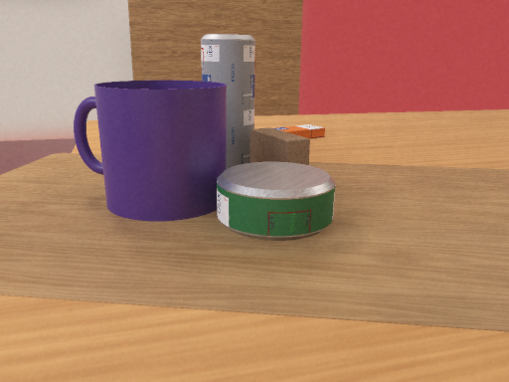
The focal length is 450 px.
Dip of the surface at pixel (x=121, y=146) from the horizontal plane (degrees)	89
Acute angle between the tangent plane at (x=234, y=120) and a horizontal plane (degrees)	90
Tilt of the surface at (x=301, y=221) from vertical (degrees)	0
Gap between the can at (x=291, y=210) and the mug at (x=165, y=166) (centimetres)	0.6
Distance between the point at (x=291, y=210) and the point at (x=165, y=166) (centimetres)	9.6
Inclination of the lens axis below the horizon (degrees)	17
